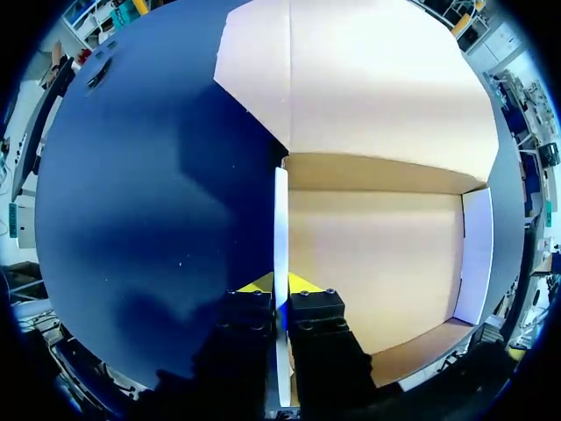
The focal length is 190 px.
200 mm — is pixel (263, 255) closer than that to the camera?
yes
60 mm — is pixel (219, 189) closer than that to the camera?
no
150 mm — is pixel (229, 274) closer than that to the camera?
yes
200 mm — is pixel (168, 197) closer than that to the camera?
yes
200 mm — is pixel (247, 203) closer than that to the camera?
yes
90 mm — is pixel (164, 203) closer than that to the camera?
no
